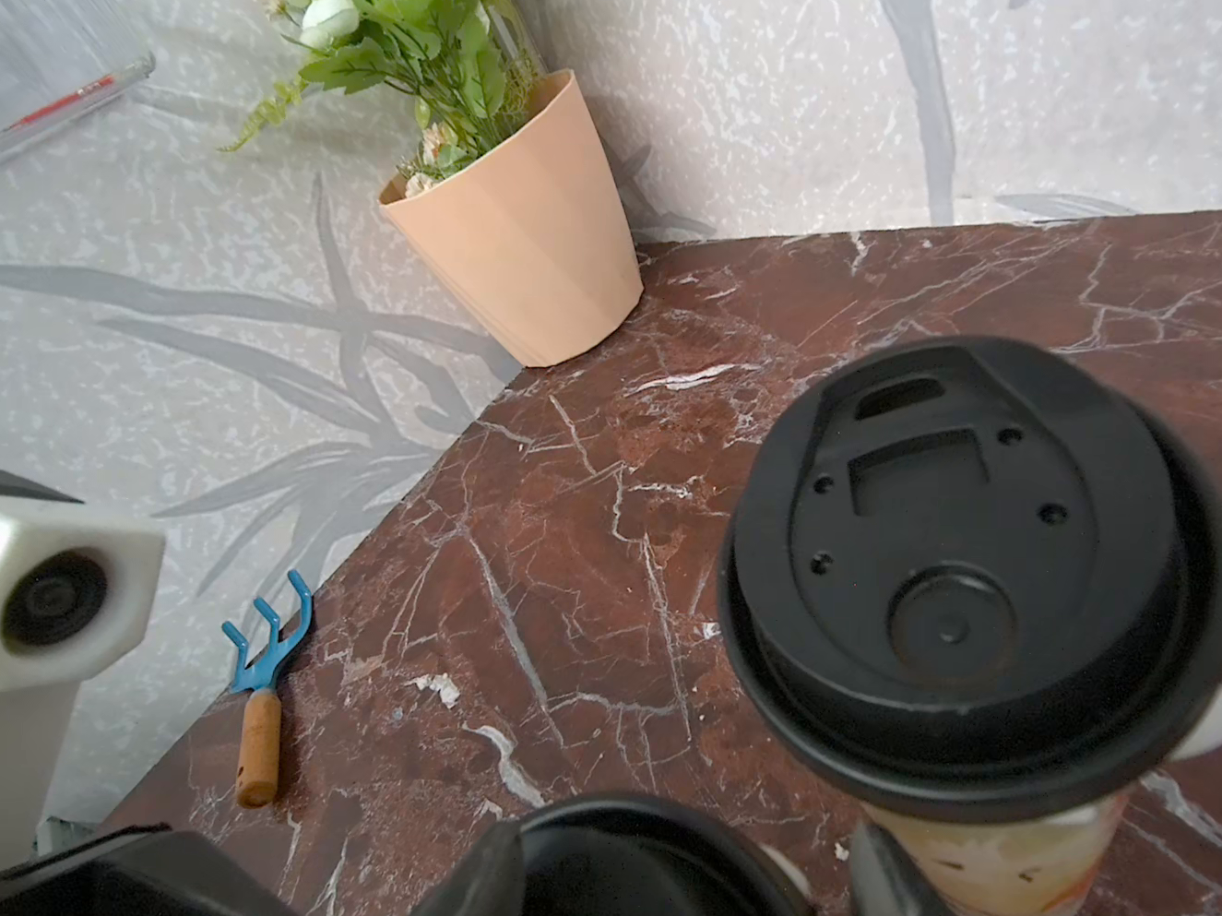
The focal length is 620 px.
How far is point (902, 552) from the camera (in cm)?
10.9
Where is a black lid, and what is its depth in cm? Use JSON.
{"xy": [981, 551], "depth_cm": 10.2}
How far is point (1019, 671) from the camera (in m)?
0.089
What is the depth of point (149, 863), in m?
0.136
